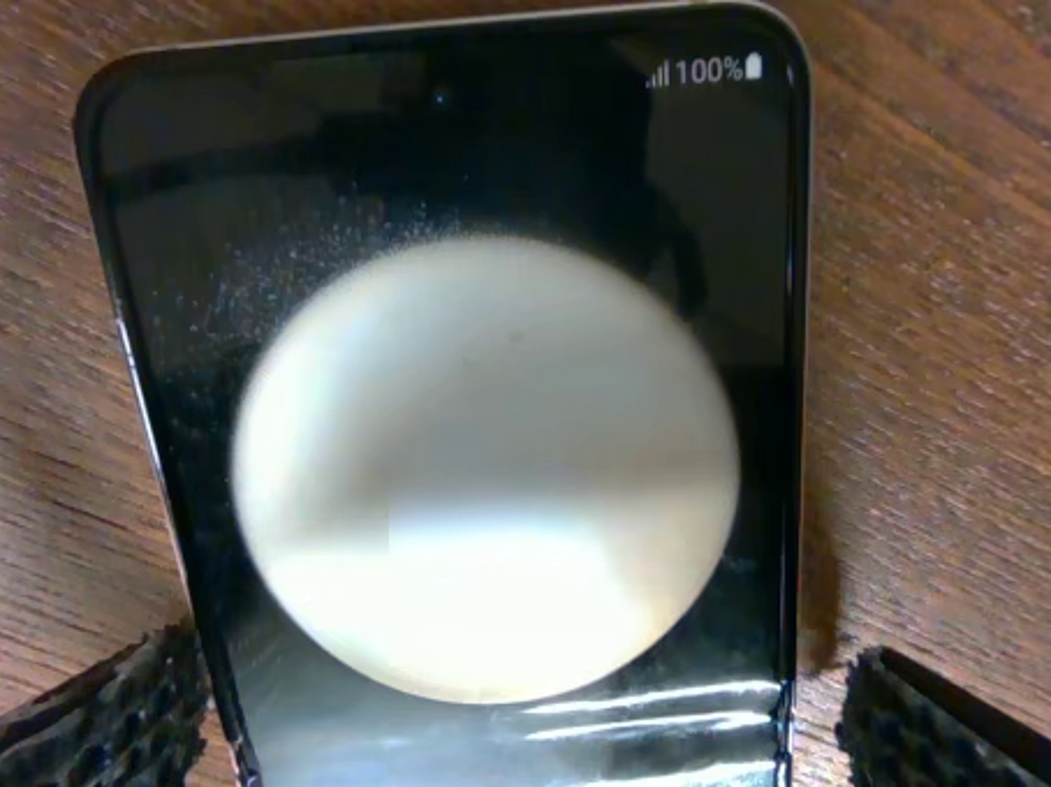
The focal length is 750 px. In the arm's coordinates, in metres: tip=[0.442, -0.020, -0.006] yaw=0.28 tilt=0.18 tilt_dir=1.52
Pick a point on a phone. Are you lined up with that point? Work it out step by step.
Phone: at (586, 137)
Spot straight below the gripper: (531, 683)
Gap right in the image ≈ 0.005 m
Gap up in the image ≈ 0.064 m
Image right, in the arm's axes = (cos(yaw), sin(yaw)) = (cos(0.28), sin(0.28)) = (0.961, 0.276)
Image up, in the arm's axes = (-sin(yaw), cos(yaw)) = (-0.276, 0.961)
Move = gap right × image right + gap up × image up = 0.005 × (0.961, 0.276) + 0.064 × (-0.276, 0.961) = (-0.013, 0.063) m
Goal = tip + move = (0.442, -0.020) + (-0.013, 0.063) = (0.429, 0.043) m
Length of the move = √((-0.013)² + 0.063²) = 0.064 m
Lined up (within 0.02 m)? 0.064 ≥ 0.02, so no
